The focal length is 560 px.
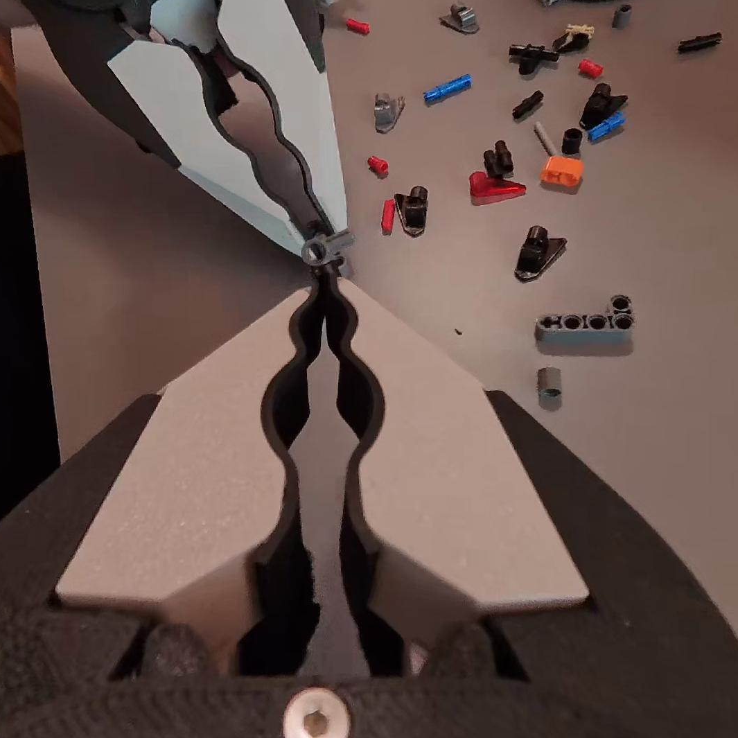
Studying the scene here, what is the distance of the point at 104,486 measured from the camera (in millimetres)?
75

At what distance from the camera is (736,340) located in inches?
7.72

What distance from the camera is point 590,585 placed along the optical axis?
0.07 meters

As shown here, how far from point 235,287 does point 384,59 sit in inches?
6.31

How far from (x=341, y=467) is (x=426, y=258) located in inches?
3.66

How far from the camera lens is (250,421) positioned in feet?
0.29

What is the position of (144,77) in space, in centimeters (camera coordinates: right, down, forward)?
(-7.9, -10.1, 18.2)

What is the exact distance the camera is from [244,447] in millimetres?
83

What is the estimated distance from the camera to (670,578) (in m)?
0.07

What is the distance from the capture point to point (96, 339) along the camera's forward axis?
238 mm

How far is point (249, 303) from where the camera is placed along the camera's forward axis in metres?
0.23

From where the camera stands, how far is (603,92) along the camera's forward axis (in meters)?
0.25

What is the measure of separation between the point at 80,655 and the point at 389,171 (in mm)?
238

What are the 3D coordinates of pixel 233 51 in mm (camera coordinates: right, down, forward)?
(-49, -111, 186)

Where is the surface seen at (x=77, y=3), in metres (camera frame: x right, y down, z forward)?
(-0.096, -0.119, 0.168)
